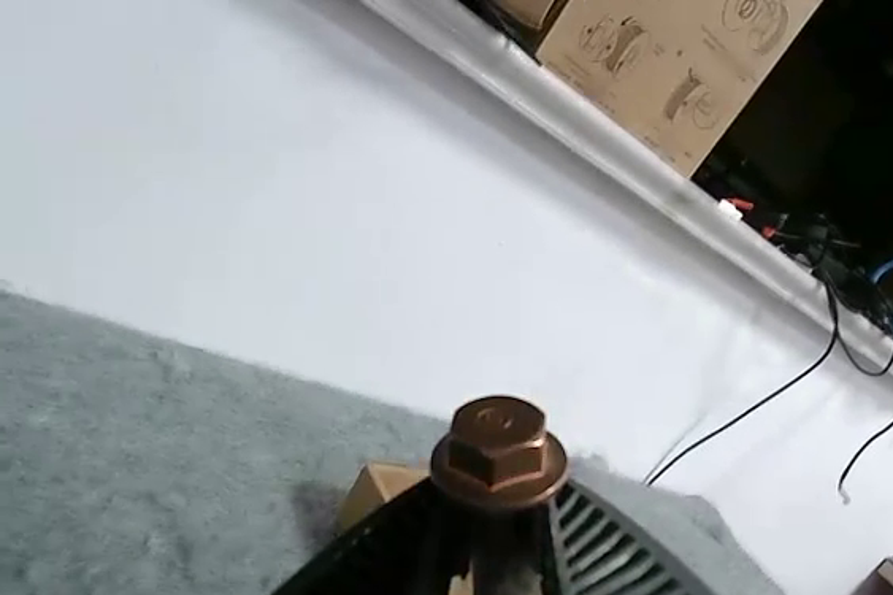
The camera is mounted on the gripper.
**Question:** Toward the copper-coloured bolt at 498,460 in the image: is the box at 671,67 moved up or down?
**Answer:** down

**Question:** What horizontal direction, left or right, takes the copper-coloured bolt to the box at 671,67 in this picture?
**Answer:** right

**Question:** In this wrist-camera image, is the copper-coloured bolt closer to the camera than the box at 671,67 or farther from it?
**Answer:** closer

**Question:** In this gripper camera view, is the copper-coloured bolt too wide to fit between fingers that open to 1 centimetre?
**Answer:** yep

